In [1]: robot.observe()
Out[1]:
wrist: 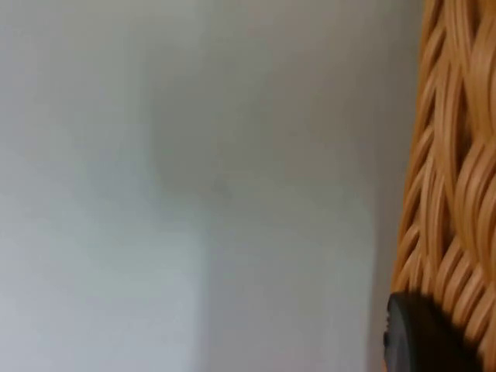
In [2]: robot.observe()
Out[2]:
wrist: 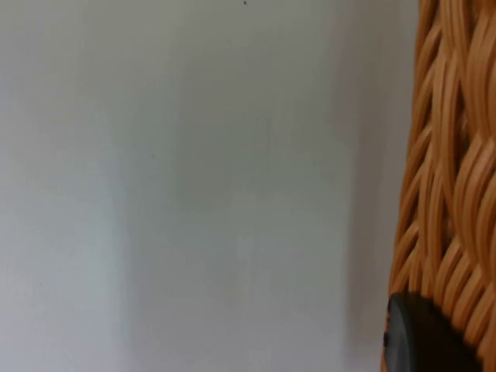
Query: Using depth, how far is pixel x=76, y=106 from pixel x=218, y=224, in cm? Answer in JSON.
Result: {"result_cm": 7.0}
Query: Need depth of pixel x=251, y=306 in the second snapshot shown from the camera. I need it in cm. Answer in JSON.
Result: {"result_cm": 21.1}
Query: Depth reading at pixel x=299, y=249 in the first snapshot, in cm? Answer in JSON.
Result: {"result_cm": 15.7}
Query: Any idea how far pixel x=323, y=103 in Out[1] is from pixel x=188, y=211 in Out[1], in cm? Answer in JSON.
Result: {"result_cm": 5.2}
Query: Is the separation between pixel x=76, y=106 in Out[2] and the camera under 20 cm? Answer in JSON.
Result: {"result": true}
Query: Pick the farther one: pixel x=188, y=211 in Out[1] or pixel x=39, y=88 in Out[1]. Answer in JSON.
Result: {"result": "pixel x=188, y=211 in Out[1]"}
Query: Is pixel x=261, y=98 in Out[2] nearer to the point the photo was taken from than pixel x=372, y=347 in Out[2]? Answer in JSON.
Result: {"result": true}
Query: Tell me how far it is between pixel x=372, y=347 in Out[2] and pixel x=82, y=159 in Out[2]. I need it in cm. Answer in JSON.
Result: {"result_cm": 16.7}
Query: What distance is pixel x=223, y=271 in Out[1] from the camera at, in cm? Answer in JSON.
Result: {"result_cm": 15.1}
